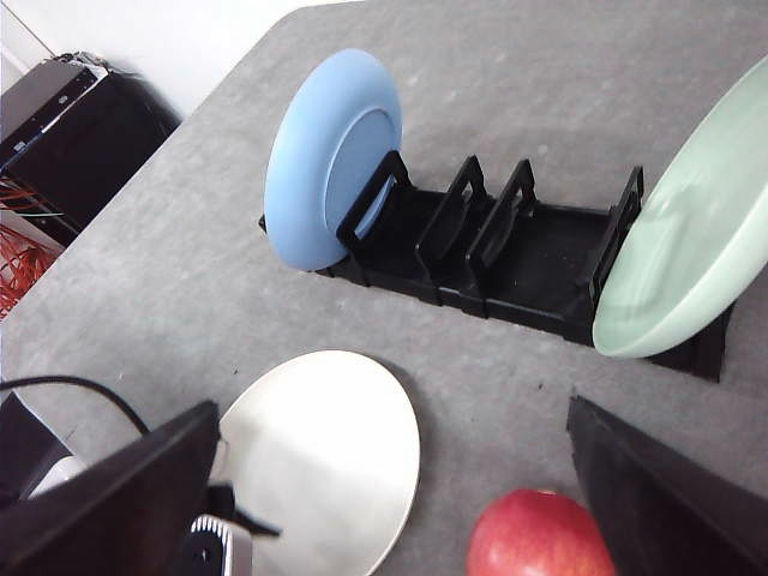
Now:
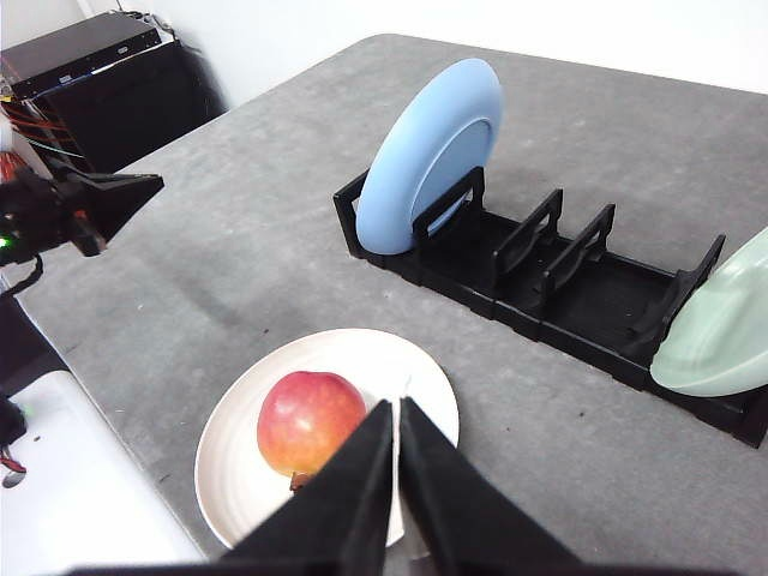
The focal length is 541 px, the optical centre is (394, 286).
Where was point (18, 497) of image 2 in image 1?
out of view
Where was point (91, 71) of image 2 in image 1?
[41, 130]
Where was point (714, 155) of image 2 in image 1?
[641, 55]
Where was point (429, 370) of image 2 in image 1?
[383, 382]
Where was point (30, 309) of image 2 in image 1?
[28, 401]
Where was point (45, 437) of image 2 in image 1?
hidden
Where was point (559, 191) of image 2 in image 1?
[473, 157]
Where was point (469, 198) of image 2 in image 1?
[395, 182]
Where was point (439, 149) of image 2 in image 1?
[331, 158]
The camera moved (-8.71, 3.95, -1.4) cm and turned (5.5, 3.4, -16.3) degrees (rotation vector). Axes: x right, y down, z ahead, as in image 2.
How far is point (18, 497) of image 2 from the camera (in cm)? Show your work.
Match in image 1: out of view, so can't triangulate
Depth by eye ≈ 44.5 cm
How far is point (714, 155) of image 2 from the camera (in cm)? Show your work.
Match in image 1: (641, 55)
Lens distortion: small
Corrected for the turn = (641, 55) rotated by (-5.5, -3.4, 16.3) degrees = (641, 188)
Parallax in x = 641 − 714 = -73 px
Pixels from centre = 641 − 394 = 247 px
Depth = (focal length × move right − pixels from centre × move ahead) / parallax = (541 × (-8.71) − 247 × (-1.4)) / (-73) = (-4712.11 − (-345.8)) / (-73) = -4366.31 / (-73) = 59.8 cm
